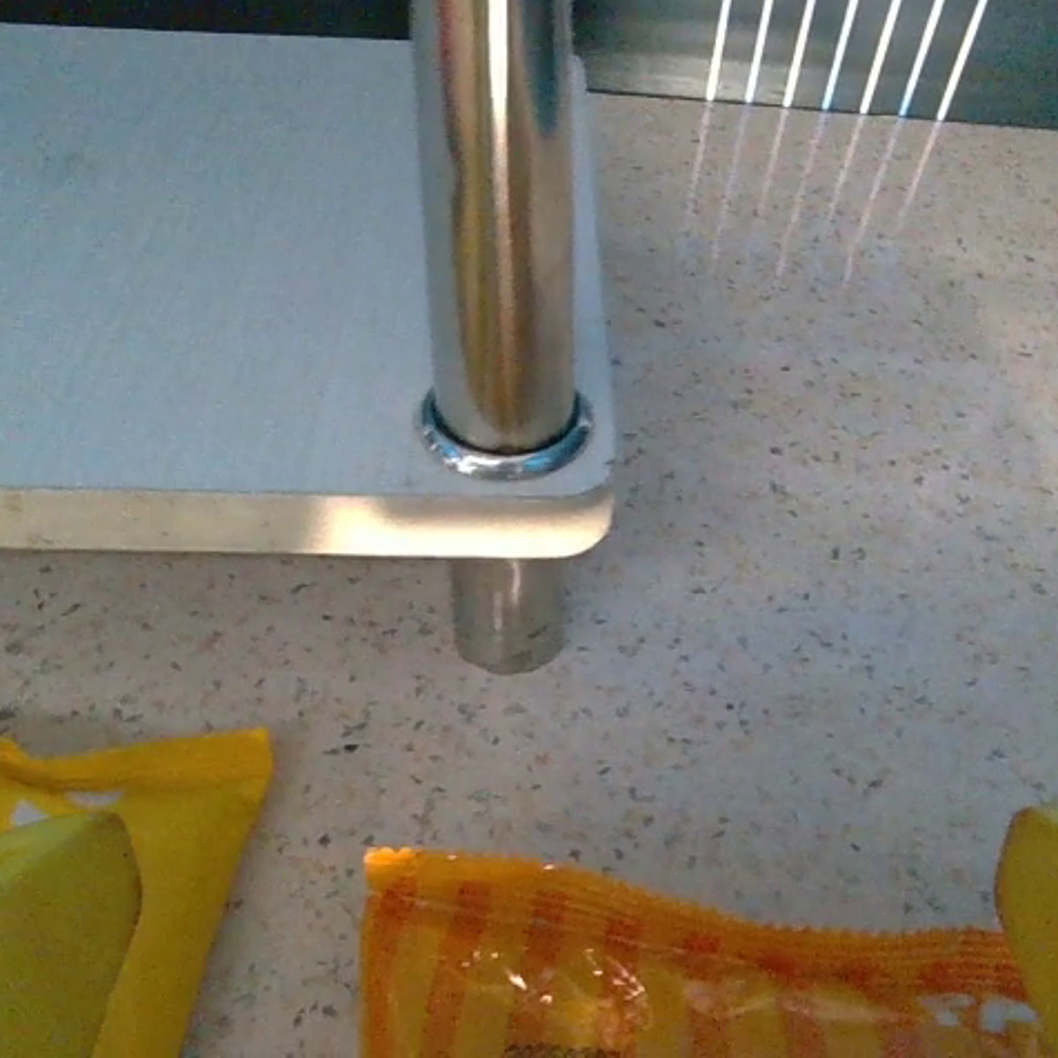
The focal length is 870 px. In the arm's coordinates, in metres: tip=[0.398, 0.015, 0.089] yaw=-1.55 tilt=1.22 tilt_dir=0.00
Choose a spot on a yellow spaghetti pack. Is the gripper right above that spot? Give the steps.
Yellow spaghetti pack: at (492, 956)
Where the gripper would land: (542, 999)
Offset right in the picture ≈ -0.008 m
Offset up in the picture ≈ 0.006 m
Picture right, in the arm's axes = (cos(yaw), sin(yaw)) = (cos(-1.55), sin(-1.55)) = (0.021, -1.000)
Picture up, in the arm's axes = (-sin(yaw), cos(yaw)) = (1.000, 0.021)
Move = offset right × picture right + offset up × picture up = -0.008 × (0.021, -1.000) + 0.006 × (1.000, 0.021) = (0.006, 0.008) m
New position = tip + move = (0.398, 0.015) + (0.006, 0.008) = (0.404, 0.023) m
Length of the move = √(0.006² + 0.008²) = 0.010 m
Lined up (within 0.02 m)? 0.010 < 0.02, so yes
